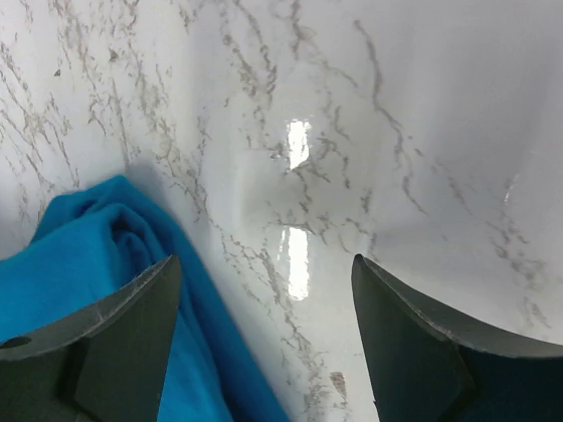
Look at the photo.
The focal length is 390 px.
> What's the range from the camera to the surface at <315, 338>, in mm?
about 181 millimeters
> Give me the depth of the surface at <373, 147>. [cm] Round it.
about 14 centimeters
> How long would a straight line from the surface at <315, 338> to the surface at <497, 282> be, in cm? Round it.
about 8 centimeters
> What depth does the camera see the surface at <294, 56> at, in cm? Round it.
about 14 centimeters
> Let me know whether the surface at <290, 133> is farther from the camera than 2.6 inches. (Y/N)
Y
